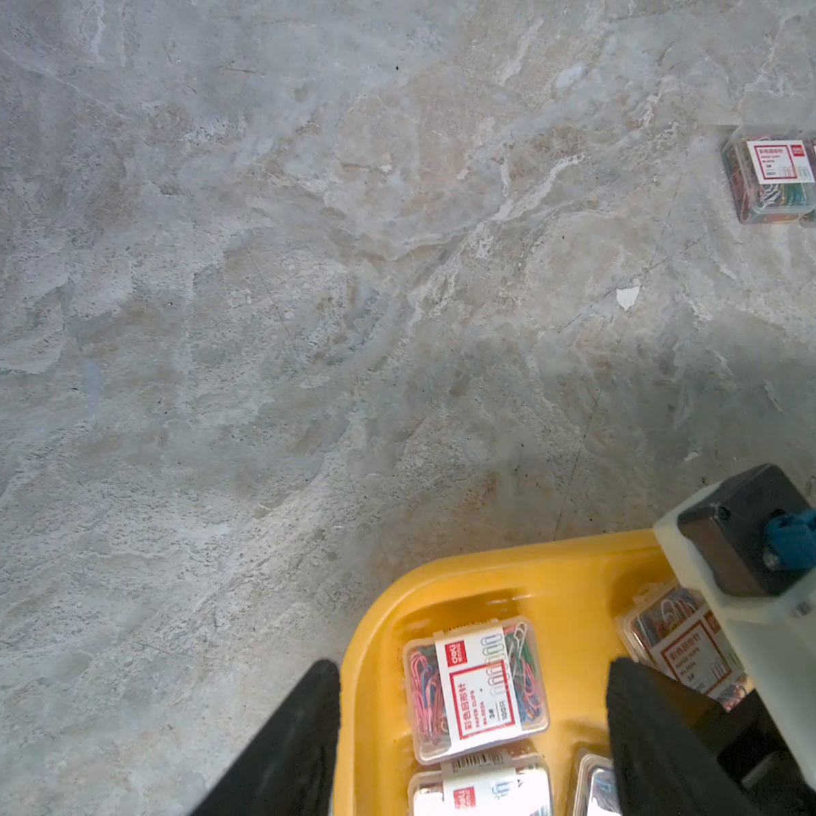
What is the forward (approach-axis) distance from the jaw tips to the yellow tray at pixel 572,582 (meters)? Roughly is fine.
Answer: 0.13 meters
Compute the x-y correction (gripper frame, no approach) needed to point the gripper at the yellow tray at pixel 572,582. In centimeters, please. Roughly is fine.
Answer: right by 6 centimeters, down by 11 centimeters
